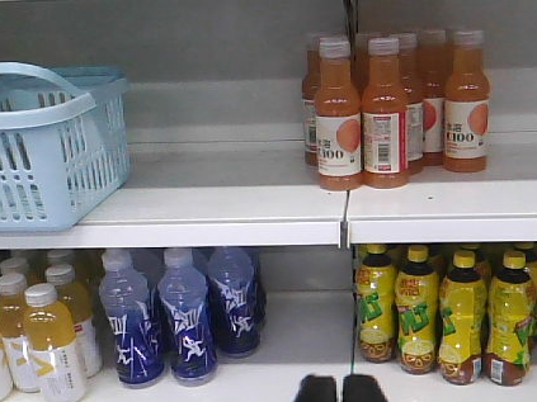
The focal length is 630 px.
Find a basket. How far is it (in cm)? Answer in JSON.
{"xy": [31, 151], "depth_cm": 72.2}
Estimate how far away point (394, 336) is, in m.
0.993
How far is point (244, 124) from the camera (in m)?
1.085
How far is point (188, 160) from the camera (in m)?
1.050
